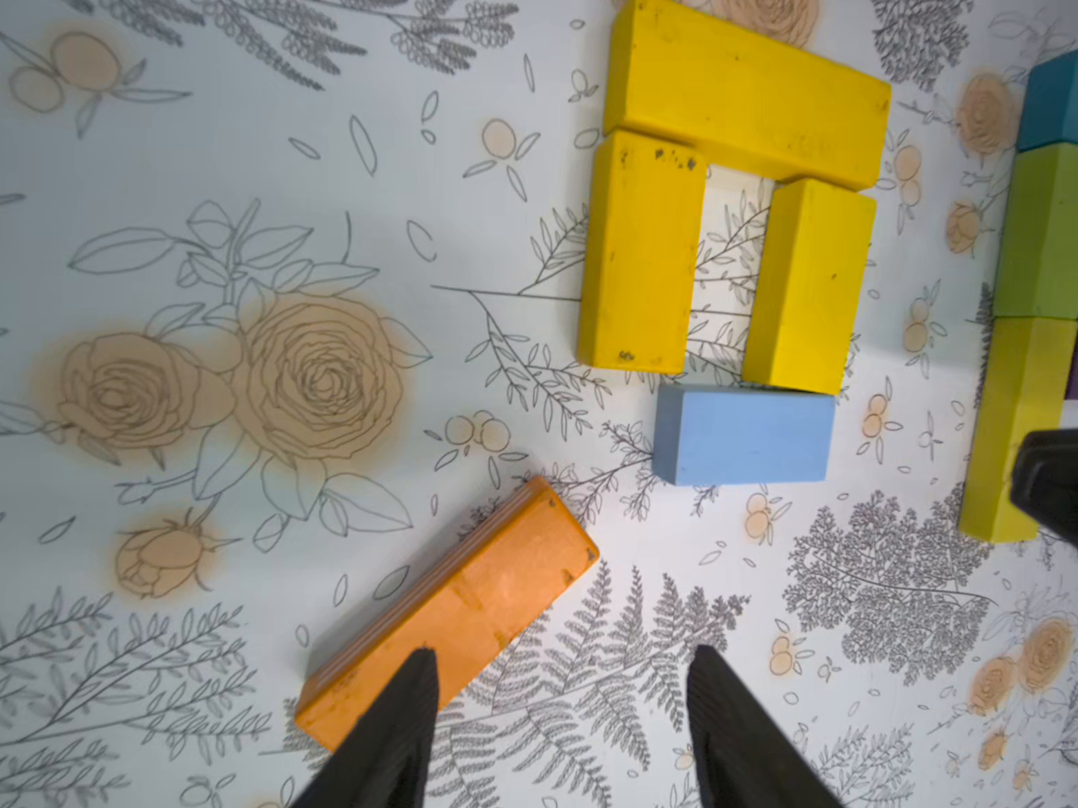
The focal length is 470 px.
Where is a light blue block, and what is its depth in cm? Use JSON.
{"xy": [744, 437], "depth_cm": 14.9}
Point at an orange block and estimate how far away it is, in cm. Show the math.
Pixel: (460, 603)
Edges: (410, 590), (482, 670)
Apparent size = √((482 - 410)² + (670 - 590)²) = 108 px
Real size ≈ 3.0 cm
Distance = focal length × real size / apparent size = 470 × 3.0 / 108 = 13.1 cm
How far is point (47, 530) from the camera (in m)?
0.11
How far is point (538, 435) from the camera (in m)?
0.14
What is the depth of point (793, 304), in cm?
14.8
